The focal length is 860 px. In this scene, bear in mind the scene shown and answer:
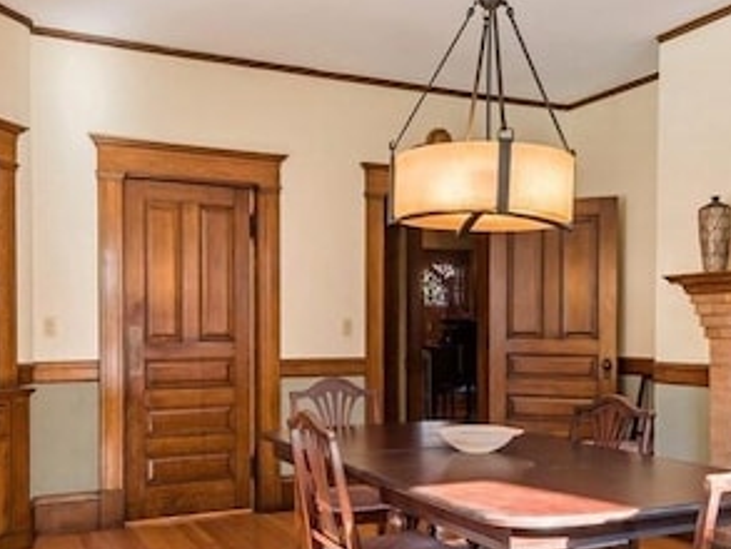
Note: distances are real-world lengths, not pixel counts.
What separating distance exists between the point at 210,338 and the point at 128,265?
26.5 inches

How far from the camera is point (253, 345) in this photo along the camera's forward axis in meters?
5.46

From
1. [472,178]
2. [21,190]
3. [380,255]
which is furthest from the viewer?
[380,255]

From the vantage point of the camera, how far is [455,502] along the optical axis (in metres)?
2.24

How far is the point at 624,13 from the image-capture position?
15.5ft

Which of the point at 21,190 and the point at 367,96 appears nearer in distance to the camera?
the point at 21,190

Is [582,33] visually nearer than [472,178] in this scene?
No

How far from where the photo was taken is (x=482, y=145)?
2.88 meters

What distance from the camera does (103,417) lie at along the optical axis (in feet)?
16.3

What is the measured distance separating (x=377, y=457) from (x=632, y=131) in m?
3.71

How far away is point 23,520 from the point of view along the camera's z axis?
4.45 metres

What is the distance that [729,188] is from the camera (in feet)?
15.0

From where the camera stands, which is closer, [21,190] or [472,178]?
[472,178]

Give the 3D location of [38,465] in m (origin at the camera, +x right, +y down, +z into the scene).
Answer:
(-1.86, 1.09, 4.79)

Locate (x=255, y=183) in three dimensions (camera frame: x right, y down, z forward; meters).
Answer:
(-0.70, -0.56, 5.48)

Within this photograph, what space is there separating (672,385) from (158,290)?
3.06 m

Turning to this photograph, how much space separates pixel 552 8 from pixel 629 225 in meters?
1.76

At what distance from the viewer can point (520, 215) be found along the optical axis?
9.61 ft

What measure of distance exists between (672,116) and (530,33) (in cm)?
92

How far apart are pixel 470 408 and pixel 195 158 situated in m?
4.45

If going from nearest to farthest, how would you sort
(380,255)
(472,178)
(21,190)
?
(472,178) < (21,190) < (380,255)

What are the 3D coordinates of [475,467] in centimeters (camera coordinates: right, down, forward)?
(36, 64, 279)

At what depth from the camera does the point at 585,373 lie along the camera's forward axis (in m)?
5.64
